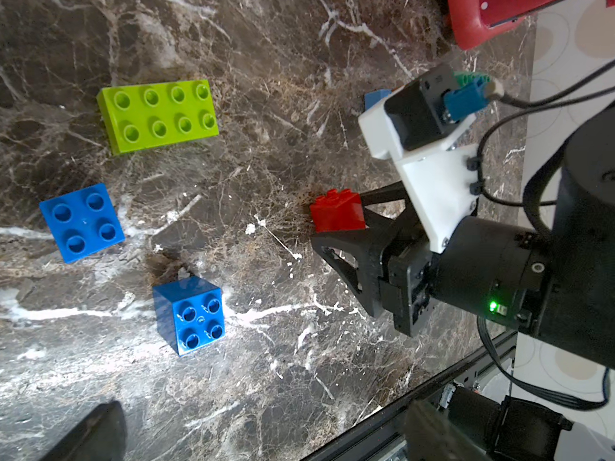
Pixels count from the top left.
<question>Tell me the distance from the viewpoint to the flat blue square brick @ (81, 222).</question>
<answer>17 centimeters</answer>
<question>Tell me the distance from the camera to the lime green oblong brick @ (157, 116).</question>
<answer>19 centimeters</answer>
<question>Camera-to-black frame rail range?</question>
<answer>34 centimeters</answer>
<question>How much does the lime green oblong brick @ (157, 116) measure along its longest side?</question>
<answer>7 centimeters</answer>
